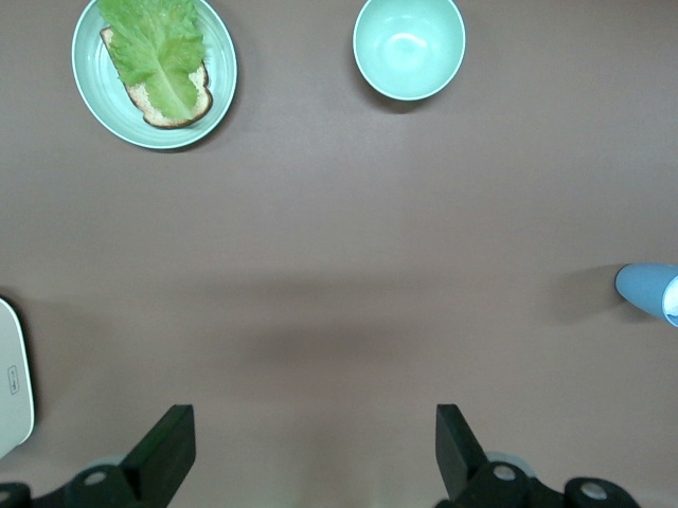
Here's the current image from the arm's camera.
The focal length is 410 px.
How far is the spot at pixel 99,298 from me, looking through this camera? Roughly is fine. Write numbers in words.
=> Fifty-eight centimetres.
Taking 100 centimetres as the threshold, is the green bowl near 410,48 beyond it from the camera?
=> Nope.
From the camera's viewpoint, is the spot at pixel 90,96 closer in than the spot at pixel 344,473?
=> Yep.
What's the distance from my viewpoint to the green plate near 96,101? Roughly is fine. Write numbers in words.
=> Fifty-two centimetres.
